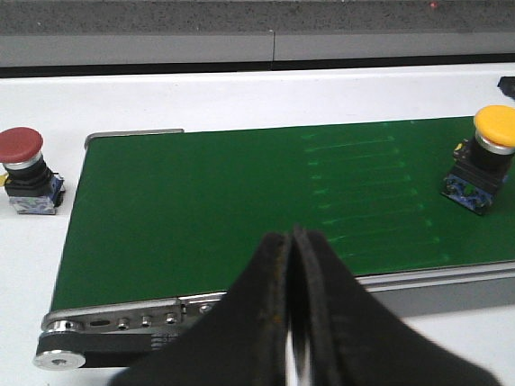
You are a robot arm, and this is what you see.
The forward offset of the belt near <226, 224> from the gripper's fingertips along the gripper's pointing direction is 184 millimetres.
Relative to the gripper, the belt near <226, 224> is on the left.
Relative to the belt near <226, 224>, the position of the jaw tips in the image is lower.
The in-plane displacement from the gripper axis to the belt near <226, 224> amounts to 42 millimetres left and 82 millimetres down.
